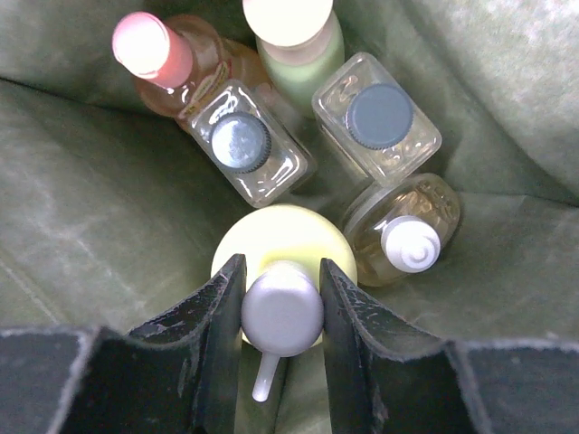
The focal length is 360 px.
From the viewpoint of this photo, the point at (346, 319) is 9 cm away.
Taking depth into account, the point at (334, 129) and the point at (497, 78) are 9 cm apart.
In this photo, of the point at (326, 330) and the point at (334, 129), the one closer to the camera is the point at (326, 330).
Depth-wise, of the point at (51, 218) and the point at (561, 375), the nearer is the point at (561, 375).
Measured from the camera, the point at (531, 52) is 14 cm away.
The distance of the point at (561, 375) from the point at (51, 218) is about 17 cm.
